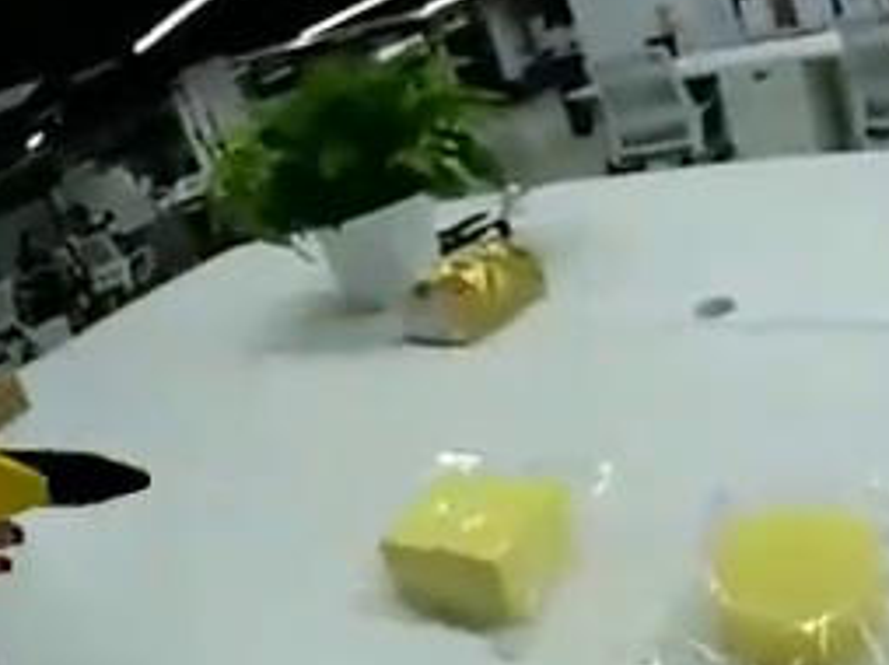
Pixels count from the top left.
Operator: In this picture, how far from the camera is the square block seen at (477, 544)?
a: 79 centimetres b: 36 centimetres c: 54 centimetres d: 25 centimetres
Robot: b
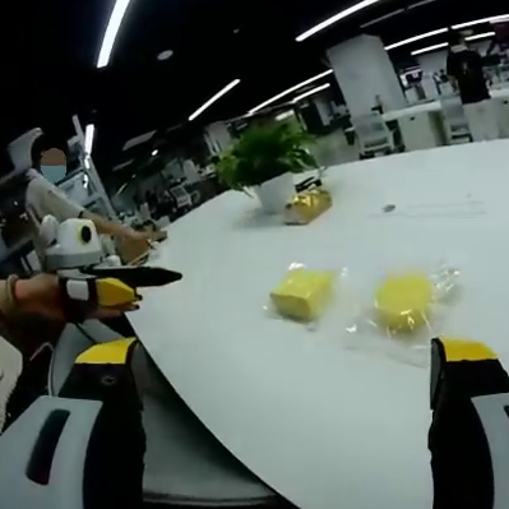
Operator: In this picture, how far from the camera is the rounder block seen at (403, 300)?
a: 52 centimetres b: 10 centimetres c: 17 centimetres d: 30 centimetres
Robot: d
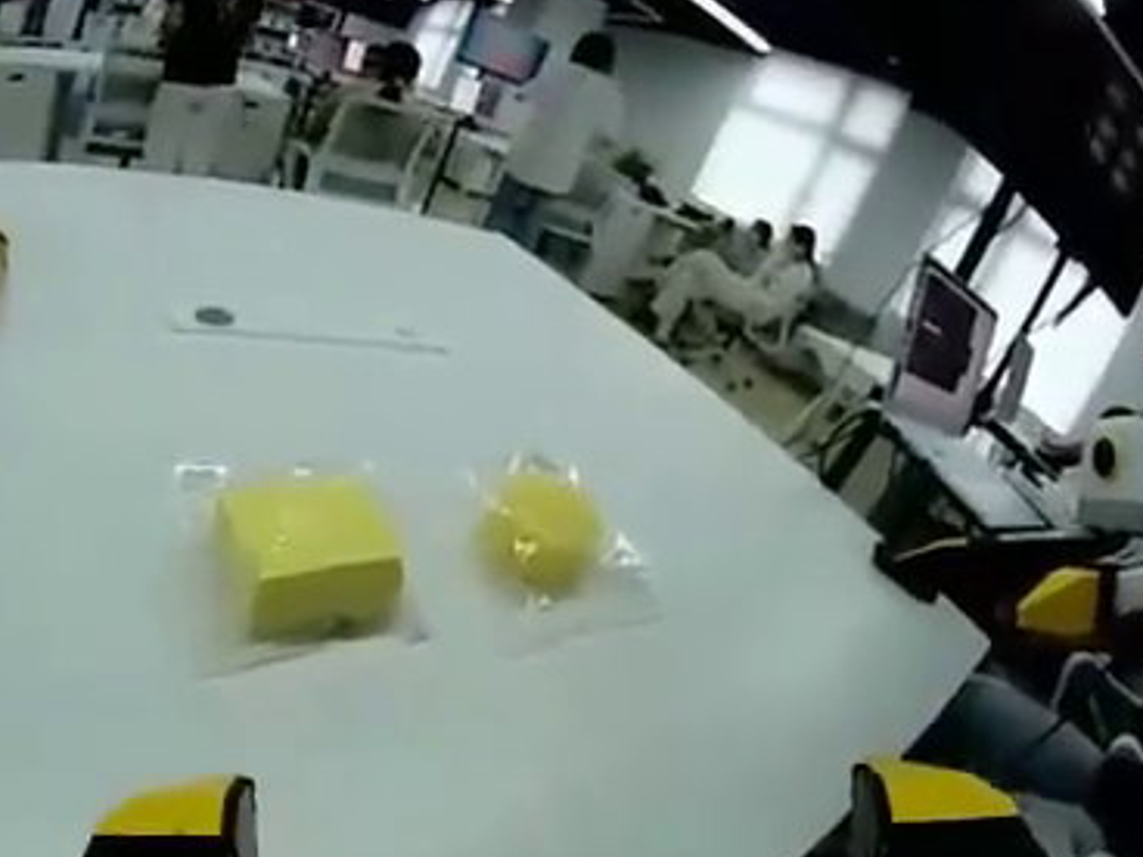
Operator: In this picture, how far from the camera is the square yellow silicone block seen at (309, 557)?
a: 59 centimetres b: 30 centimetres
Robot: b
